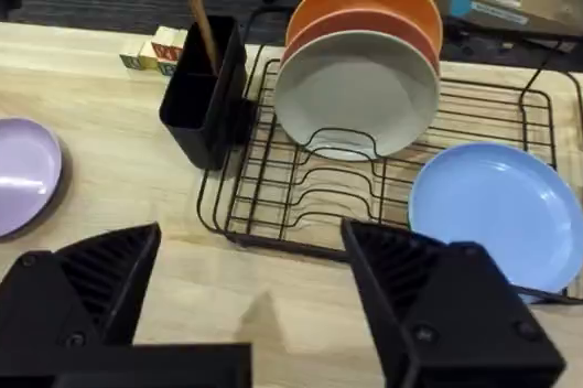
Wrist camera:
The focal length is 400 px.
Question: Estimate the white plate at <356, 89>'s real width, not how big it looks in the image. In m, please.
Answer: Something like 0.172 m.

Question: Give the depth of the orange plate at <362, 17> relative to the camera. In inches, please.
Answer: 15.4 in or so.

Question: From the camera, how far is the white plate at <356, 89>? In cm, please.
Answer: The camera is 45.1 cm from the white plate at <356, 89>.

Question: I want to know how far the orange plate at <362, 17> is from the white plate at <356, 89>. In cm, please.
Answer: Roughly 8.2 cm in a straight line.

